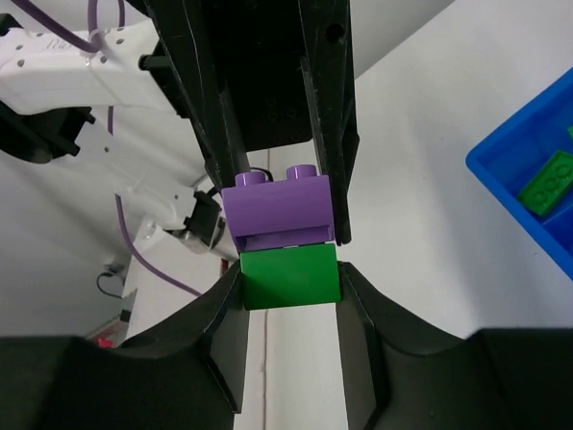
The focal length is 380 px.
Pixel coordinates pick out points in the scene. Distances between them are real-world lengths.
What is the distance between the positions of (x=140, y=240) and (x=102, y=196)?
0.184 meters

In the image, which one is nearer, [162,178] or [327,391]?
[327,391]

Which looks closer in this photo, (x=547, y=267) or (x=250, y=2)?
(x=250, y=2)

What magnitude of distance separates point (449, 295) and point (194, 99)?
13.60 inches

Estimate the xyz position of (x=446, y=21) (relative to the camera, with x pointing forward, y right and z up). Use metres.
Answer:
(0.583, 0.253, 0.305)

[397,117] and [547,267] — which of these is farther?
[397,117]

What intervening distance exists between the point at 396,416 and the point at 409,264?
40.6 cm

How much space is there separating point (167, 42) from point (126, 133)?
2.770ft

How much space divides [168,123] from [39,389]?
938mm

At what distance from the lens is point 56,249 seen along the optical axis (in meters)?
1.351

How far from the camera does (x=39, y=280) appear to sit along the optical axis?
1.475 metres

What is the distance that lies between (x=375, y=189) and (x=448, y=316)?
0.215 meters

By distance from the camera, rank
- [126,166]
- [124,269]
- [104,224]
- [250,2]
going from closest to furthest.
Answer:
[250,2], [126,166], [104,224], [124,269]

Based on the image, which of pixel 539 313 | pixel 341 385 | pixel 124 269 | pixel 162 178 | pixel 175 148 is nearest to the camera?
pixel 539 313

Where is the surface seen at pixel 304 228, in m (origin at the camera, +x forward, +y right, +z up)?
(0.120, 0.006, -0.004)

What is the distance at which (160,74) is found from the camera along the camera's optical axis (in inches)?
11.48

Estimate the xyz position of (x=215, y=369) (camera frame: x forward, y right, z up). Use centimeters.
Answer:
(7.8, -1.4, -3.2)

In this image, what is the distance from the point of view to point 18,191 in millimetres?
1130

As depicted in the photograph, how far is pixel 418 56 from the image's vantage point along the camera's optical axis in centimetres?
59.6

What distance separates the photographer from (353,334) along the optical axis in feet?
0.322

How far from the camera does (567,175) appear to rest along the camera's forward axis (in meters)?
0.344

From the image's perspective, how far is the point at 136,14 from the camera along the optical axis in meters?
0.696

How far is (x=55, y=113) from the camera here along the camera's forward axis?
0.411 meters
